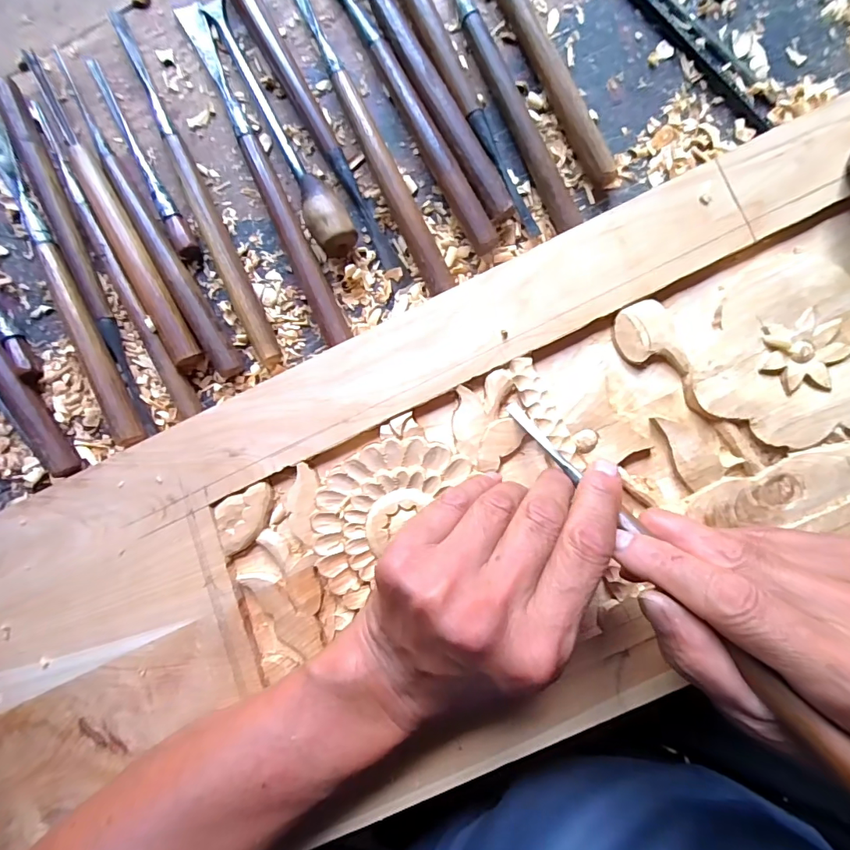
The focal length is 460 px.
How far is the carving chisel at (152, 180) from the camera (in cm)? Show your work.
Endpoints: (85, 61), (197, 262)
Actual span ~ 15.6 cm
Span in pixels = sqrt((197 - 85)**2 + (262 - 61)**2) = 230 px
Depth = focal length * actual span / span in pixels = 460 * 15.6 / 230 = 31.2 cm
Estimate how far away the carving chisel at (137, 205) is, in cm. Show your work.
Endpoints: (54, 57), (241, 373)
Actual span ~ 24.9 cm
Span in pixels = sqrt((241 - 54)**2 + (373 - 57)**2) = 367 px
Depth = focal length * actual span / span in pixels = 460 * 24.9 / 367 = 31.2 cm
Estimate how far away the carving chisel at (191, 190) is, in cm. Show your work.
Endpoints: (112, 13), (276, 367)
Actual span ~ 26.2 cm
Span in pixels = sqrt((276 - 112)**2 + (367 - 13)**2) = 390 px
Depth = focal length * actual span / span in pixels = 460 * 26.2 / 390 = 30.9 cm
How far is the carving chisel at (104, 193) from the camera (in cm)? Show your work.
Endpoints: (24, 56), (193, 368)
Actual span ~ 24.0 cm
Span in pixels = sqrt((193 - 24)**2 + (368 - 56)**2) = 355 px
Depth = focal length * actual span / span in pixels = 460 * 24.0 / 355 = 31.1 cm
